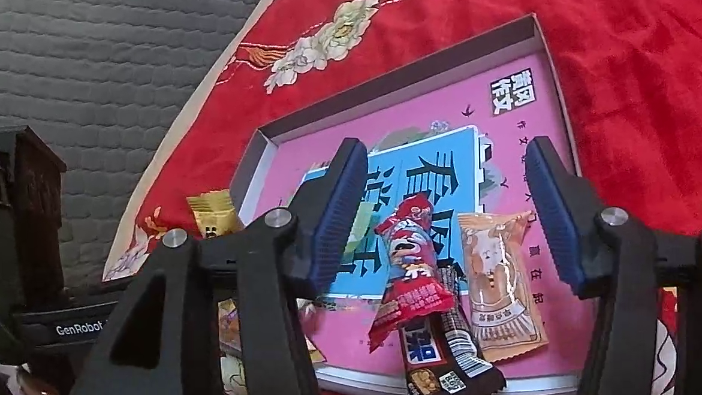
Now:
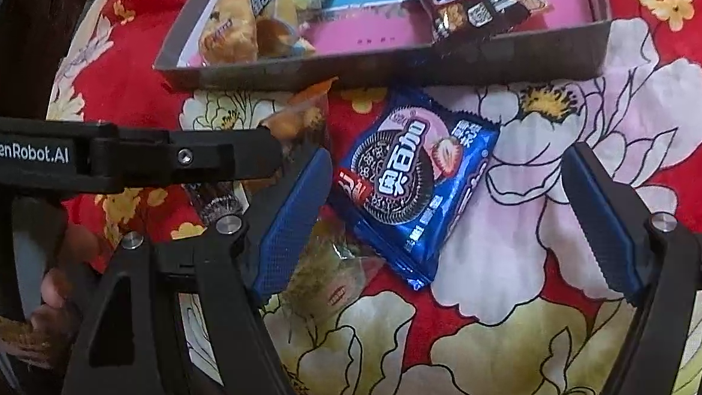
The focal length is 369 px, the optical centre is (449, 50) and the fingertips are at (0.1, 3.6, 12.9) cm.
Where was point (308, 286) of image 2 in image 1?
out of view
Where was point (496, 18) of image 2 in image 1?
[470, 386]
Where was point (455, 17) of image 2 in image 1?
[427, 383]
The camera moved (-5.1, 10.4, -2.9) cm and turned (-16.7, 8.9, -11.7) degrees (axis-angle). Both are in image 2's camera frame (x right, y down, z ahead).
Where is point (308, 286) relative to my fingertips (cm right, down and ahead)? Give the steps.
Same point in image 1: out of view, so can't triangulate
Depth ≈ 11.8 cm
Right of the camera ≈ -5.7 cm
Down from the camera ≈ 9.5 cm
From the fingertips = (right, down, depth) - fingertips = (-5.7, 9.5, 11.8) - (0.1, 3.6, 12.9) = (-5.8, 5.9, -1.1) cm
Would the fingertips close on that exact spot? no
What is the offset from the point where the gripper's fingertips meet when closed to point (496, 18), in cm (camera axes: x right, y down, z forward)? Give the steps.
Same point in image 1: (470, 386)
Lens distortion: too large to triangulate
Depth ≈ 15.3 cm
Right of the camera = (x - centre x) × depth / focal length = (496 - 449) × 15.3 / 369 = 1.9 cm
Down from the camera = (y - centre y) × depth / focal length = (18 - 50) × 15.3 / 369 = -1.3 cm
From the fingertips = (right, down, depth) - fingertips = (1.9, -1.3, 15.3) - (0.1, 3.6, 12.9) = (1.8, -4.9, 2.4) cm
Would the fingertips close on that exact spot? no
